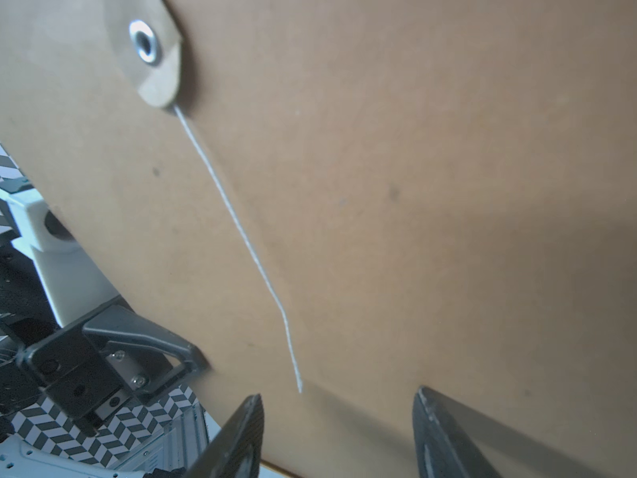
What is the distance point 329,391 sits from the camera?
0.344 feet

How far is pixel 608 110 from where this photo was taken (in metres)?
0.039

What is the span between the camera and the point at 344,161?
5.7 centimetres

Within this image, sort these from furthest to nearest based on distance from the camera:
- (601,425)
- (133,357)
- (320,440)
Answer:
(133,357) > (320,440) > (601,425)

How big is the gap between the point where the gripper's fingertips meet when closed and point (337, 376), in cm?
0.8

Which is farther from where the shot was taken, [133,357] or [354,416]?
[133,357]

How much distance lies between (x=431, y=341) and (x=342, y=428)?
7.0 cm

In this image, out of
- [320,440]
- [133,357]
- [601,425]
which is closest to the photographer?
[601,425]

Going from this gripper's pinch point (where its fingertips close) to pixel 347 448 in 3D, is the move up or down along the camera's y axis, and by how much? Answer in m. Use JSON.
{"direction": "down", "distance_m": 0.038}

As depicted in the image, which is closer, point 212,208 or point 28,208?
point 212,208

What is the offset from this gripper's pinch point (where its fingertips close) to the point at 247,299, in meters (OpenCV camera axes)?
(-0.029, -0.032, 0.005)

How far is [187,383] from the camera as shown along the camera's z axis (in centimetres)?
18.1

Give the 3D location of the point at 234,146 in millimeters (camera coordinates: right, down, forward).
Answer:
(-21, -22, 68)

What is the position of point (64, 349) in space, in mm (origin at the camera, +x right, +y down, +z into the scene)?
(-148, 60, 150)

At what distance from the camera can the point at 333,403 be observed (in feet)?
0.351

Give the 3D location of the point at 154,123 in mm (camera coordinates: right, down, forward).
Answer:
(-47, -31, 76)

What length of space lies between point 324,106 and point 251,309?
0.073 m

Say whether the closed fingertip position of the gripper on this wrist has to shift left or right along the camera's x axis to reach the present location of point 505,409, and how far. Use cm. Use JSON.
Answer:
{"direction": "right", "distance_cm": 4.7}

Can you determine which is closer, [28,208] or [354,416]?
[354,416]

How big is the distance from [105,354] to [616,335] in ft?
0.709

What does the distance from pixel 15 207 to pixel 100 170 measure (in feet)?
0.272

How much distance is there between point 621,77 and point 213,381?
186 mm

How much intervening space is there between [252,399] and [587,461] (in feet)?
0.310

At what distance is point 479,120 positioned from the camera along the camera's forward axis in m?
0.044

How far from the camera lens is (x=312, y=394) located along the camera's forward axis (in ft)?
0.365

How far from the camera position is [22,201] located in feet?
0.438

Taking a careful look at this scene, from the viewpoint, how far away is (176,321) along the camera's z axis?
135 millimetres
